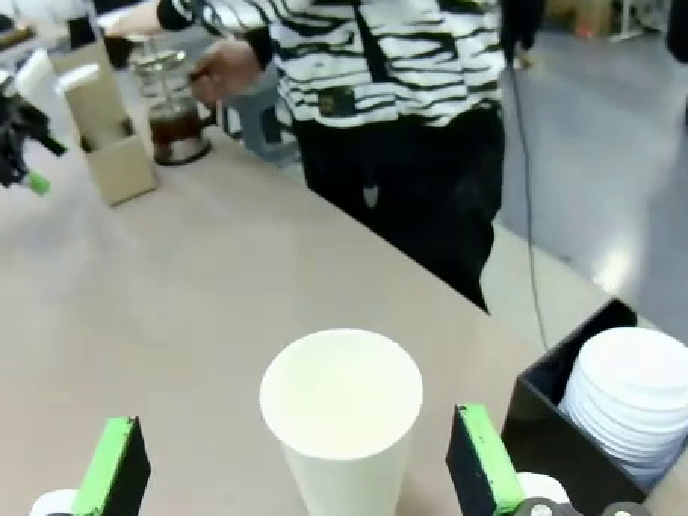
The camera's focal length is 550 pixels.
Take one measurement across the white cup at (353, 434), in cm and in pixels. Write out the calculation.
Actual size ≈ 7.7 cm
Edges: (289, 465), (420, 404)
Size in the image = √((420 - 289)² + (465 - 404)²) = 145 px
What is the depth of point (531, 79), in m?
2.985
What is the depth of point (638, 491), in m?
0.233
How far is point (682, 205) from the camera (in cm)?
187.2
